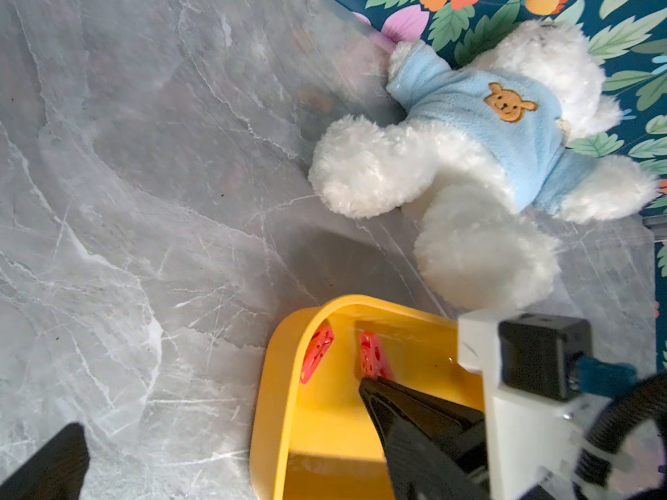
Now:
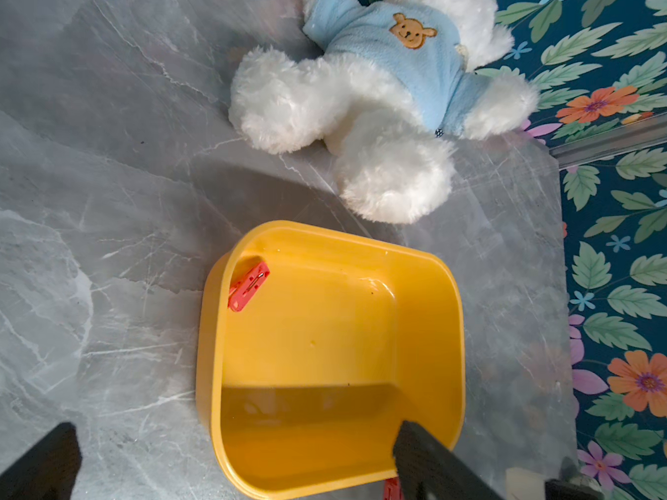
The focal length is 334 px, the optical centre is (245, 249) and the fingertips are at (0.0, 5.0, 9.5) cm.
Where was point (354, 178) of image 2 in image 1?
[441, 261]
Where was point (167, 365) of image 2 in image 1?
[223, 420]
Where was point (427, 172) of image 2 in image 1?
[528, 269]
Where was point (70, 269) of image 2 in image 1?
[145, 316]
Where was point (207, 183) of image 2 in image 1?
[279, 238]
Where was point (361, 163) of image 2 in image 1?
[451, 247]
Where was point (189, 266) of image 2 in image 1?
[254, 321]
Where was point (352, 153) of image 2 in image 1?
[440, 233]
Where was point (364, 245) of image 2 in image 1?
[442, 325]
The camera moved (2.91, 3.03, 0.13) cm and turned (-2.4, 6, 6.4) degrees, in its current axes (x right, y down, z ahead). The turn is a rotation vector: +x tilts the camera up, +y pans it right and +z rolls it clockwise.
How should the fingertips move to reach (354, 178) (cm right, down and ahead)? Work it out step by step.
Same point in image 1: (441, 261)
Lens distortion: small, but non-square pixels can throw off triangulation
Depth ≈ 23.0 cm
Right of the camera ≈ 7.5 cm
Down from the camera ≈ -4.6 cm
Offset = (right, down, depth) - fingertips = (7.5, -4.6, 23.0) - (0.0, 5.0, 9.5) = (7.5, -9.6, 13.5) cm
Between the fingers? no
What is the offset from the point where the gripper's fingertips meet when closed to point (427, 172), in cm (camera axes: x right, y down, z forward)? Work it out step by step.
Same point in image 1: (528, 269)
Lens distortion: small, but non-square pixels can throw off triangulation
Depth ≈ 21.0 cm
Right of the camera ≈ 11.5 cm
Down from the camera ≈ -4.6 cm
Offset = (right, down, depth) - fingertips = (11.5, -4.6, 21.0) - (0.0, 5.0, 9.5) = (11.5, -9.6, 11.5) cm
Between the fingers? no
